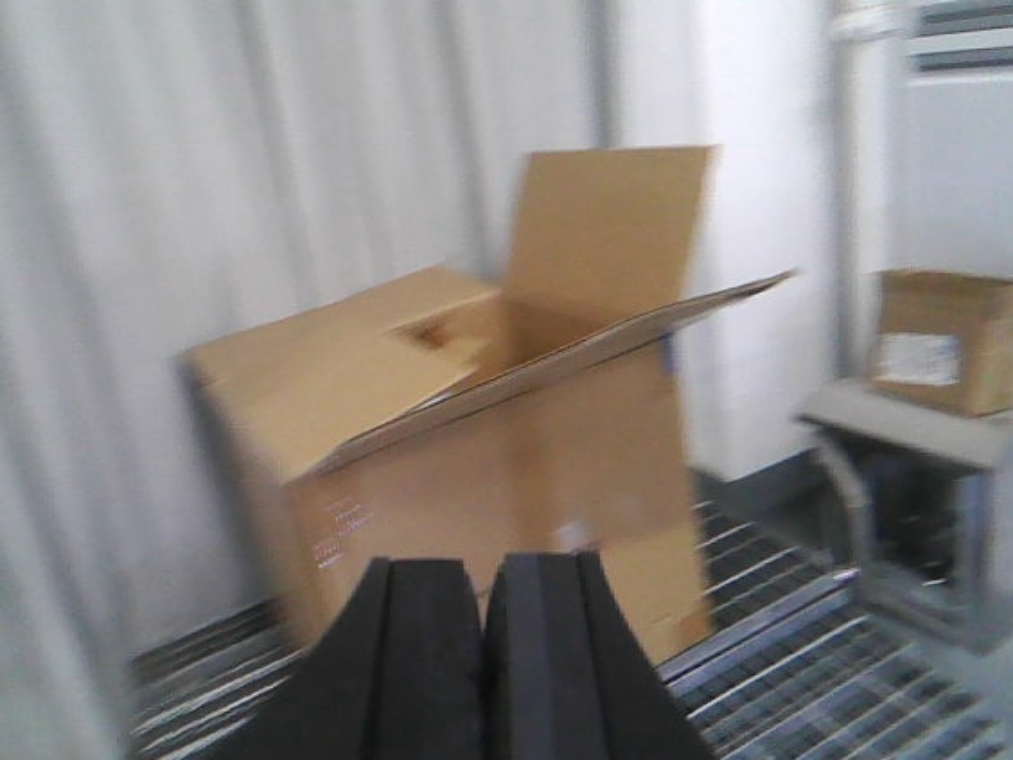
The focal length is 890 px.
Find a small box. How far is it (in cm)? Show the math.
Position in the image: (952, 342)
Opposite edges: (944, 407), (959, 275)
Apparent span = √((959 - 944)² + (407 - 275)²) = 133 px
Real span ≈ 19.8 cm
Distance = focal length · real span / apparent span = 890 · 19.8 / 133 = 132.5 cm
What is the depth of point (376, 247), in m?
1.50
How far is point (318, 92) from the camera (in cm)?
138.0
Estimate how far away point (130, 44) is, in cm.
125.7
